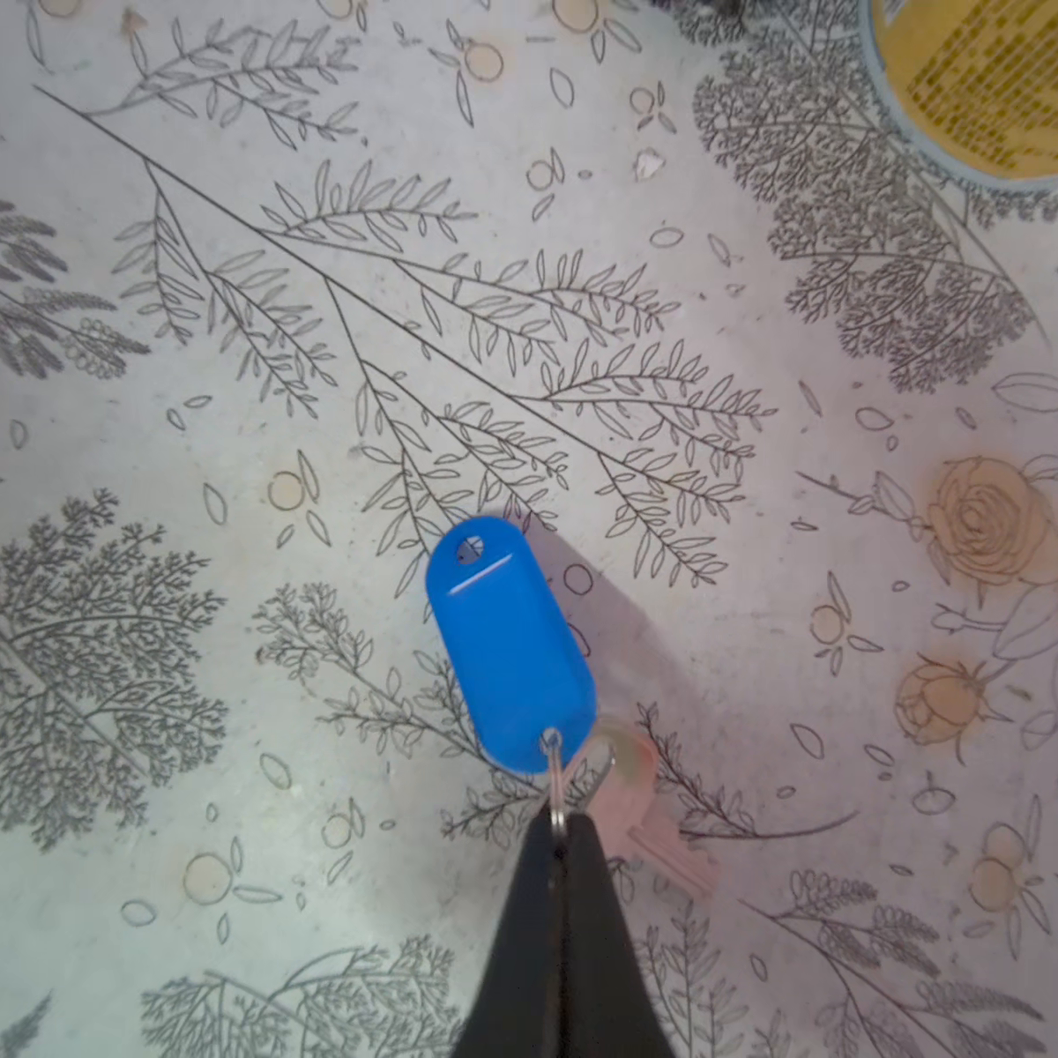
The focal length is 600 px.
Q: Can you estimate how wide the blue key tag actually is? Reply in plain English.
A: The true width of the blue key tag is 22 mm.
